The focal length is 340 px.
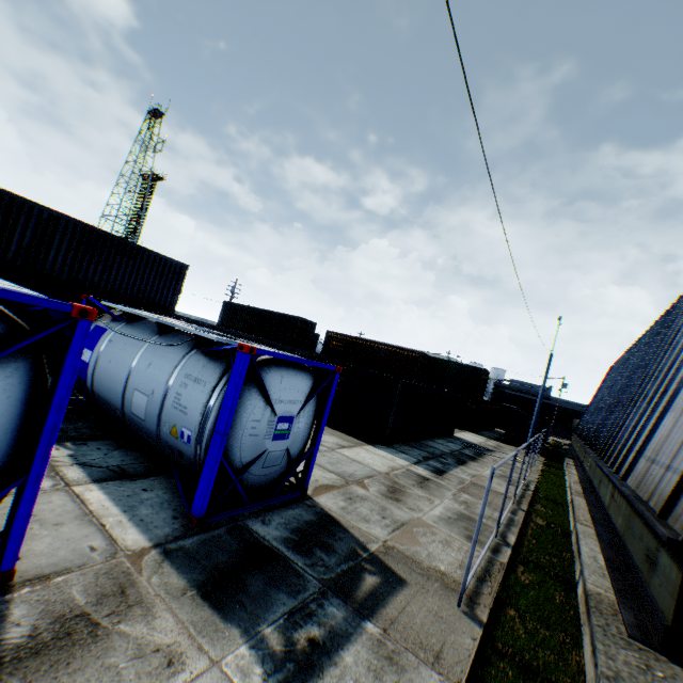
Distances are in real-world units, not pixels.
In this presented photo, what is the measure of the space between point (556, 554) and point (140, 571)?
364 inches

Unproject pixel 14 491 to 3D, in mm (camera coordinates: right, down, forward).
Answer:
(-4890, 2242, 5105)

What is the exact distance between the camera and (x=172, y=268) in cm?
1881

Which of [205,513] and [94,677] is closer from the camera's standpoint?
[94,677]

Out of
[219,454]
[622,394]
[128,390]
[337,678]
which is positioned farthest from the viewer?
[622,394]

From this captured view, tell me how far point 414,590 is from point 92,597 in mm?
4383

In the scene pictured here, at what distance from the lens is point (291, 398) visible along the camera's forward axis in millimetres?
6863

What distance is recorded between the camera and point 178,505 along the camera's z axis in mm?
5953

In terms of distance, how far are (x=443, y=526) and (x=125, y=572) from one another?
21.9ft

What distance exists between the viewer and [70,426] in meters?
7.97

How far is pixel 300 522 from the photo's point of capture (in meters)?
6.53

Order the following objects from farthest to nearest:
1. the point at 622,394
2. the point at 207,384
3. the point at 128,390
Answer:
the point at 622,394 > the point at 128,390 > the point at 207,384

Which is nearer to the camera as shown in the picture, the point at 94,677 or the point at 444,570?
the point at 94,677

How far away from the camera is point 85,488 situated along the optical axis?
18.7 feet

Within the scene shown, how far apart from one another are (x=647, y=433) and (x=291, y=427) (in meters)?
9.83

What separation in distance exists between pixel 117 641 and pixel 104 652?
0.46ft

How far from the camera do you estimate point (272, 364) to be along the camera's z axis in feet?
21.3

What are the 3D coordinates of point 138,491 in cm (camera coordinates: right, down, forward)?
(-359, 265, 604)

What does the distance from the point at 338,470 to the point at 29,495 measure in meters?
7.63

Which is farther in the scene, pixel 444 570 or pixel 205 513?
pixel 444 570

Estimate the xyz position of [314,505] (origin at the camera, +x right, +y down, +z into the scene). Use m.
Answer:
(-0.59, 3.56, 7.41)

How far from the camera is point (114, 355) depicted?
798 cm

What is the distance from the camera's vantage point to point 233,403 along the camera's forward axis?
562 cm
